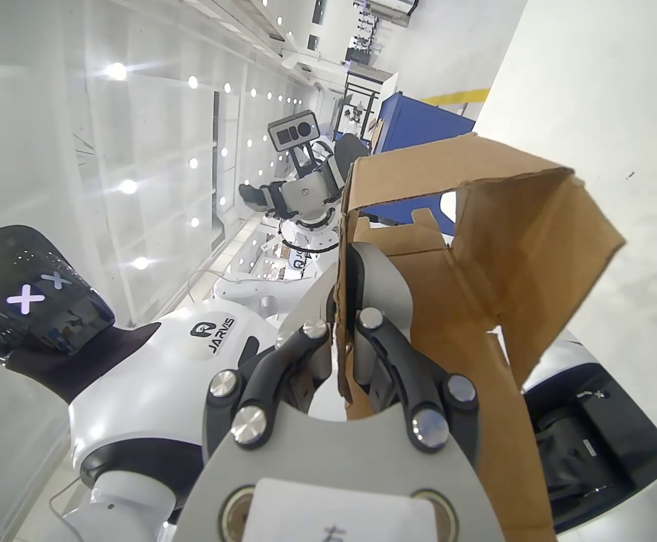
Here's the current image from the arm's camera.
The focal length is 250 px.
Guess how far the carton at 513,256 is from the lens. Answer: 0.13 m
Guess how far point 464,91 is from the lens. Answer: 2.17 m
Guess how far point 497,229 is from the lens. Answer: 0.14 m
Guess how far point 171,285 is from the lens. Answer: 4.71 m
